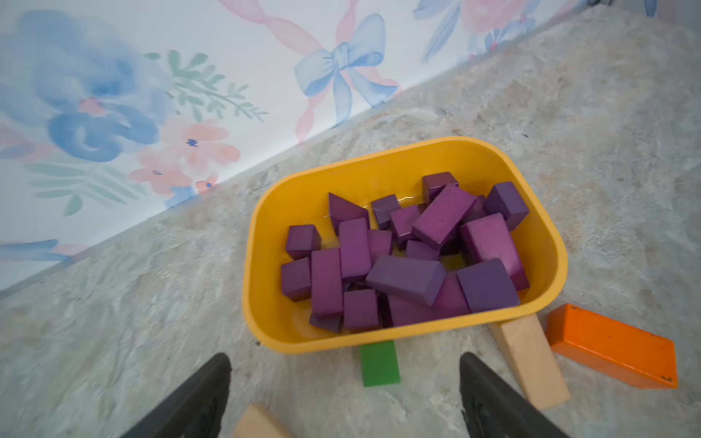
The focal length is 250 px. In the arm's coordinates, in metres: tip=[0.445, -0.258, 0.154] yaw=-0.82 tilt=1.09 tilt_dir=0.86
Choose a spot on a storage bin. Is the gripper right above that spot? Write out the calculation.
Storage bin: pixel (273, 212)
Spot straight below the gripper: (377, 383)
Offset right in the image ≈ -0.095 m
Offset up in the image ≈ 0.142 m
Image right, in the arm's axes = (cos(yaw), sin(yaw)) = (cos(-0.82), sin(-0.82)) = (0.682, -0.731)
Image up, in the arm's axes = (-sin(yaw), cos(yaw)) = (0.731, 0.682)
Move = offset right · image right + offset up · image up = -0.095 · (0.682, -0.731) + 0.142 · (0.731, 0.682) = (0.039, 0.166) m
New position = tip + move = (0.445, -0.258) + (0.039, 0.166) = (0.484, -0.092) m
Distance to move = √(0.039² + 0.166²) = 0.171 m
Lined up (within 0.02 m)? 0.171 ≥ 0.02, so no
